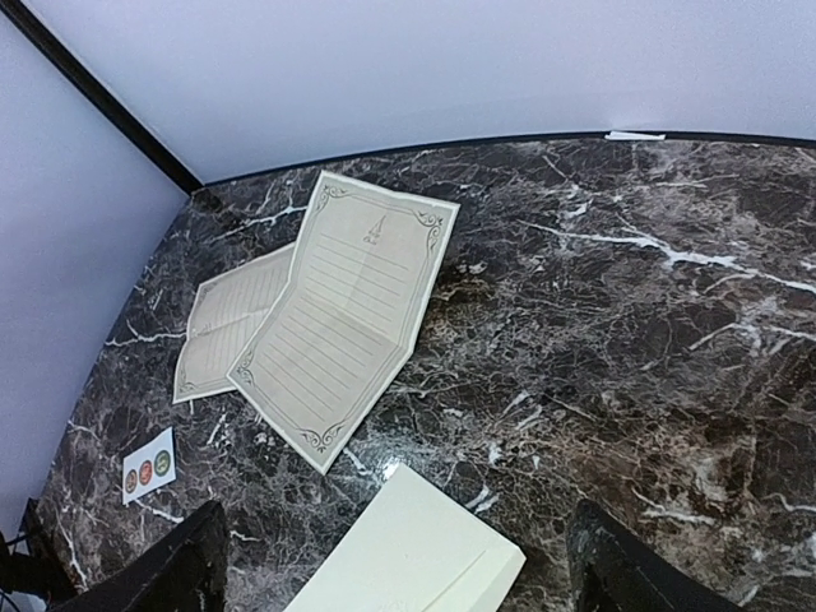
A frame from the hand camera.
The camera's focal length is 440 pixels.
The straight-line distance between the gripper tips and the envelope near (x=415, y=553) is 219mm.
